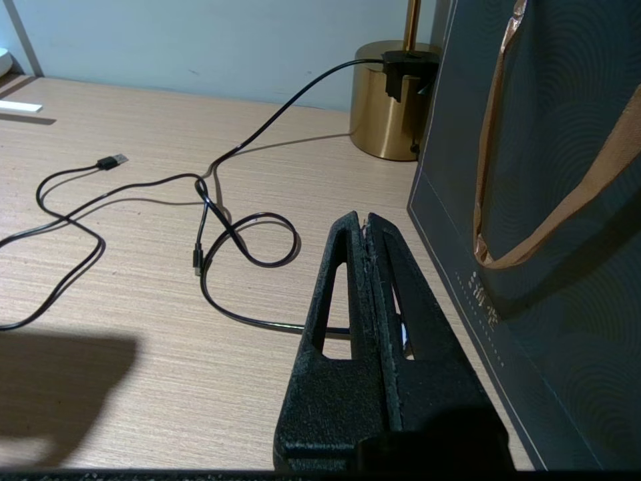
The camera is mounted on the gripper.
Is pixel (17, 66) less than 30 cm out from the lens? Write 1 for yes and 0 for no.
0
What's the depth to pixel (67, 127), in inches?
~21 in
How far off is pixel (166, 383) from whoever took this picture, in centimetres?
~30 cm
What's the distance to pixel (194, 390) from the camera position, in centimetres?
~30 cm
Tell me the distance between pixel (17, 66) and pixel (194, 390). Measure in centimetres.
~62 cm
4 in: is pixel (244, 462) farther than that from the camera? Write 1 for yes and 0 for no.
1
